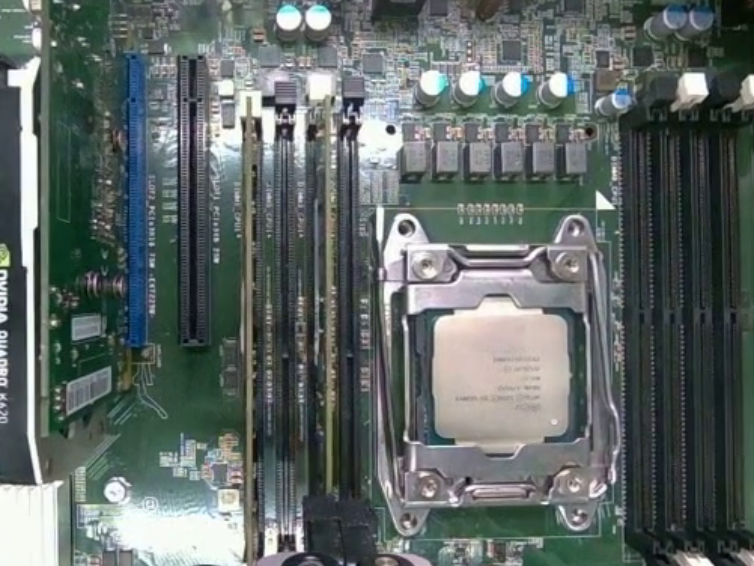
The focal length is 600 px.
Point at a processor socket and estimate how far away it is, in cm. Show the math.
Pixel: (501, 371)
Edge pixels: (501, 298), (501, 452)
Size in pixels = 452 - 298 = 154 px
Real size ~ 4.8 cm
Depth = focal length * real size / size in pixels = 600 * 4.8 / 154 = 18.7 cm
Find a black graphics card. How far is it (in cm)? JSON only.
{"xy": [9, 304], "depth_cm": 12.0}
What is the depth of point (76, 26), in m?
0.134
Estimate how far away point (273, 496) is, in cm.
18.9
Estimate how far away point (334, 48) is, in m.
0.193
